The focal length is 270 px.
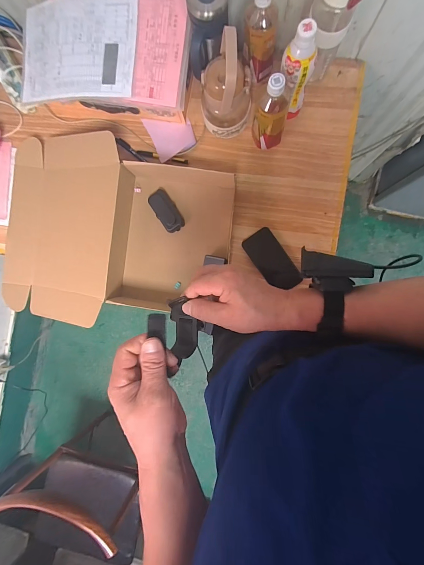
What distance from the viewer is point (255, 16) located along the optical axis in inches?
20.51

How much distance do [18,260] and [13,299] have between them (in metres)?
0.102

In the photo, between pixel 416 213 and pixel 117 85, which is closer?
pixel 117 85

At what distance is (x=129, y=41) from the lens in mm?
575

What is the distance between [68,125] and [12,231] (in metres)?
0.320

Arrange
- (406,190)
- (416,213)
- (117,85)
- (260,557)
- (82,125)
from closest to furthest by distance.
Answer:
(260,557)
(117,85)
(82,125)
(406,190)
(416,213)

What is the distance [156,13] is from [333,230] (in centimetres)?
60.8

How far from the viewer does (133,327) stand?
139.6cm

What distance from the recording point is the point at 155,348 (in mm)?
293

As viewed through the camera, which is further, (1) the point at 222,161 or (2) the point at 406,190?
(2) the point at 406,190

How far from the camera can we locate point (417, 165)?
1.060 m

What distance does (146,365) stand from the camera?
0.289 metres

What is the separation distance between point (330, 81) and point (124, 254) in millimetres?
658

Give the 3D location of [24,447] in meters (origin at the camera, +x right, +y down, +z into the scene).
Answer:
(-0.943, 0.830, 1.346)

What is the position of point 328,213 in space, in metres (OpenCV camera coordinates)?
(0.284, -0.167, 0.652)

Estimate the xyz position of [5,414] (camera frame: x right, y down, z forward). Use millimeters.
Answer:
(-953, 610, 1237)

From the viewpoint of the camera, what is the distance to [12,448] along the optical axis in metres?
1.285

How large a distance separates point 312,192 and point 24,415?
1.648 metres

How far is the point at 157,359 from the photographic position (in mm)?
290

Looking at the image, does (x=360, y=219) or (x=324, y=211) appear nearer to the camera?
(x=324, y=211)

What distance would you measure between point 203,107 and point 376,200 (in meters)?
1.011

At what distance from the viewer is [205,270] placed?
35.2 cm

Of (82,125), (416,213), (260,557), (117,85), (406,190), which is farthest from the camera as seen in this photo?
(416,213)
